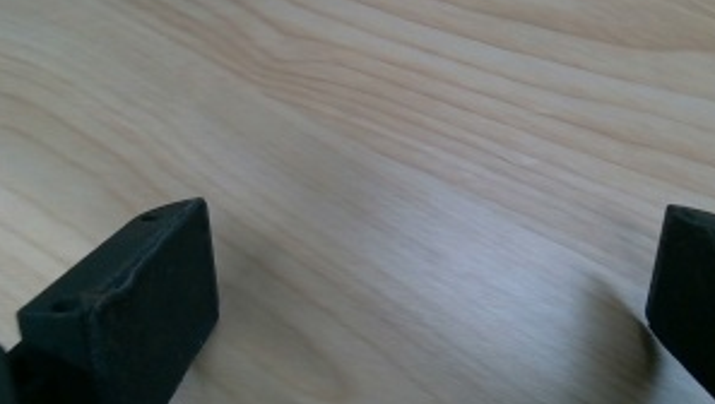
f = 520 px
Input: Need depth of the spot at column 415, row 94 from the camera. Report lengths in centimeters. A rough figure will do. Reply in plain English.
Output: The spot at column 415, row 94 is at a depth of 13 centimeters.
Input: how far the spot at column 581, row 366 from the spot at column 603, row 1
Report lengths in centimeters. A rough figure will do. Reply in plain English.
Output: Between the spot at column 581, row 366 and the spot at column 603, row 1, the distance is 10 centimeters.
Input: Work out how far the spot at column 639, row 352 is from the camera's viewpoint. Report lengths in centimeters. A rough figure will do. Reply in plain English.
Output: The distance from the camera to the spot at column 639, row 352 is 10 centimeters.
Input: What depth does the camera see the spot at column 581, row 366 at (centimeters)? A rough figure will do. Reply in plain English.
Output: The camera sees the spot at column 581, row 366 at a depth of 10 centimeters.
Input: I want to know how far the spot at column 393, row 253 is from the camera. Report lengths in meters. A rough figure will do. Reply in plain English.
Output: The camera is separated from the spot at column 393, row 253 by 0.11 meters.
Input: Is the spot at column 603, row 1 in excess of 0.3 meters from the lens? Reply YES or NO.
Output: NO
